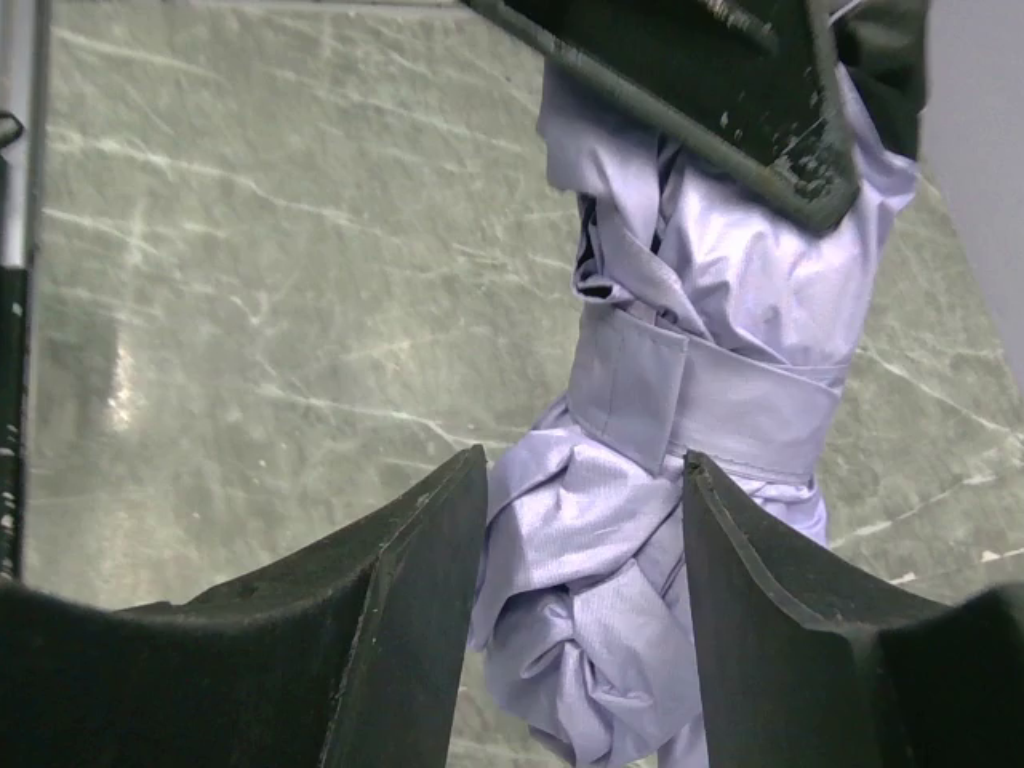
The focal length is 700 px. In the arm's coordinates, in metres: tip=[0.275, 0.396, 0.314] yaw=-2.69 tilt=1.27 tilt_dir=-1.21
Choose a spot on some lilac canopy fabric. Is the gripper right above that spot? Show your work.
Lilac canopy fabric: at (724, 296)
Going straight down, the gripper lands at: (578, 470)
Gap right in the picture ≈ 0.023 m
Gap up in the picture ≈ 0.030 m
Picture right, in the arm's axes = (cos(yaw), sin(yaw)) = (cos(-2.69), sin(-2.69)) = (-0.900, -0.436)
Picture up, in the arm's axes = (-sin(yaw), cos(yaw)) = (0.436, -0.900)
Move = gap right * picture right + gap up * picture up = 0.023 * (-0.900, -0.436) + 0.030 * (0.436, -0.900) = (-0.008, -0.037) m
Target = tip + move = (0.275, 0.396) + (-0.008, -0.037) = (0.267, 0.359) m
Length of the move = sqrt((-0.008)^2 + (-0.037)^2) = 0.038 m
Lined up (within 0.02 m)? 0.038 >= 0.02, so no
